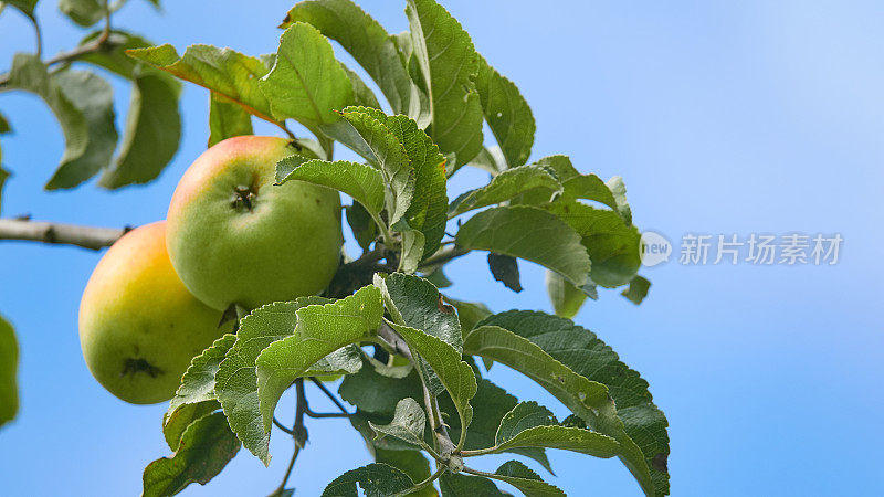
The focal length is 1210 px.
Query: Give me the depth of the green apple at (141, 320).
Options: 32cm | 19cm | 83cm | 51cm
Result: 51cm
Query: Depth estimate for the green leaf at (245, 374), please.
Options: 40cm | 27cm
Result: 40cm
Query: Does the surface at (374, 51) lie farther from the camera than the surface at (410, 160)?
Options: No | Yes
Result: Yes
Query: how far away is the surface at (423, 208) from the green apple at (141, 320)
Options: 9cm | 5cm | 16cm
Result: 16cm
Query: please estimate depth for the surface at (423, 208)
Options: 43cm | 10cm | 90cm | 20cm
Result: 43cm
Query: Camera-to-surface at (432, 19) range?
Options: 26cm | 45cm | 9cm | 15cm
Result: 45cm
